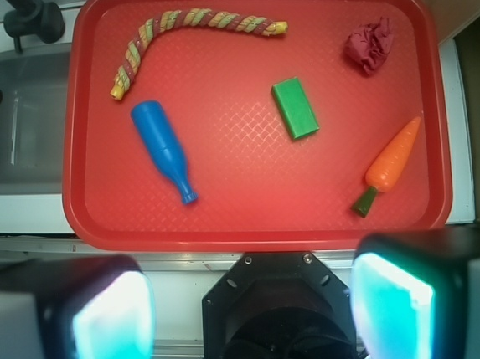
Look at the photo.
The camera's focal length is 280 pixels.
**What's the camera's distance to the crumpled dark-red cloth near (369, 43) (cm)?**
Estimated at 28.0 centimeters.

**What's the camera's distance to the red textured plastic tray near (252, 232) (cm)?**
Estimated at 29.0 centimeters.

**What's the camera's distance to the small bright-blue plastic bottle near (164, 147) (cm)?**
Estimated at 26.5 centimeters.

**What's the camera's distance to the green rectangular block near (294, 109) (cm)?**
Estimated at 28.5 centimeters.

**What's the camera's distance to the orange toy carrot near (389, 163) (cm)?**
Estimated at 28.2 centimeters.

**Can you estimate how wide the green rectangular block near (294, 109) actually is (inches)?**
Probably around 1.2 inches.

